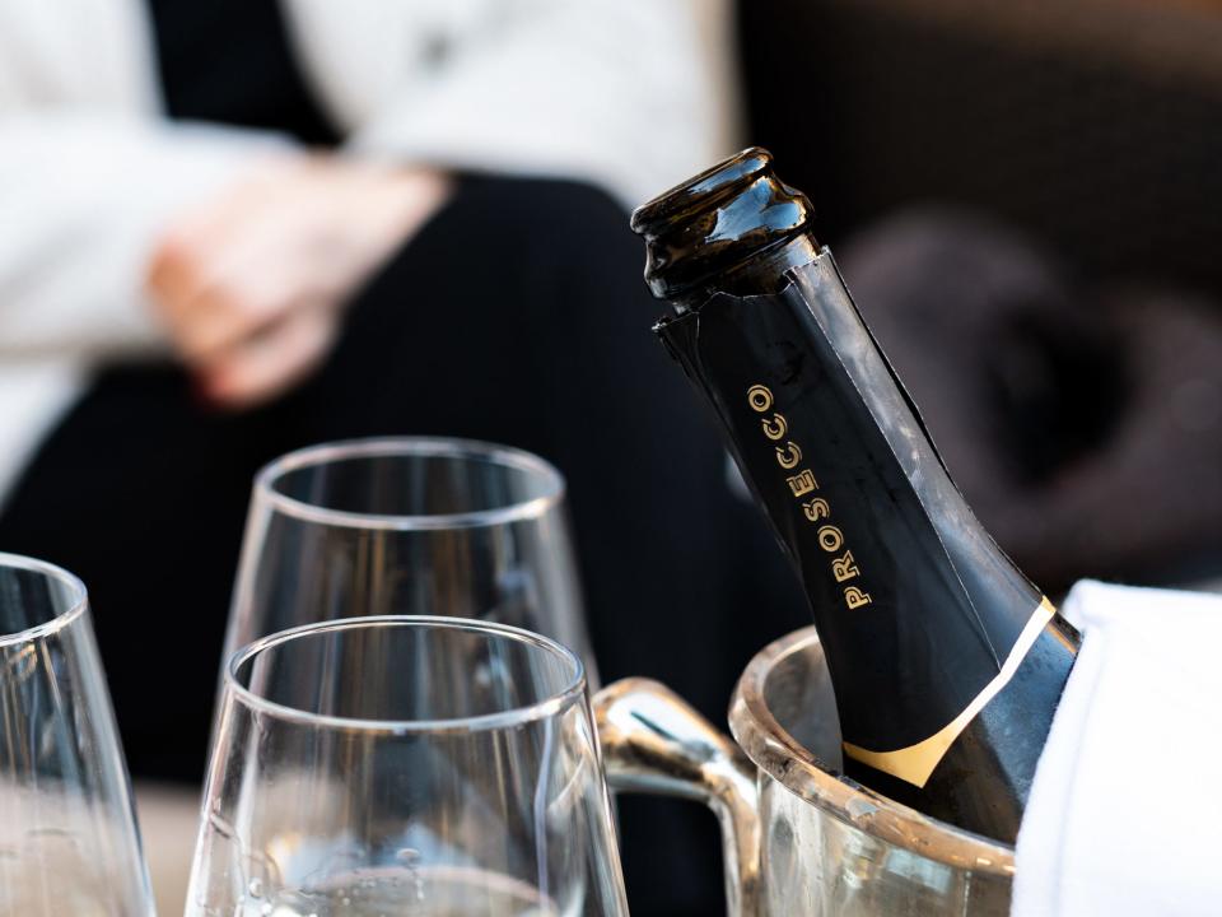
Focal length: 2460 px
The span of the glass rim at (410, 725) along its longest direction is 0.063 m.
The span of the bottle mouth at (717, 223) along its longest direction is 0.030 m.
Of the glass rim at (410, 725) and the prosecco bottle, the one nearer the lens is the glass rim.
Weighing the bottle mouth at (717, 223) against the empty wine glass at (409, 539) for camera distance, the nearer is the bottle mouth.
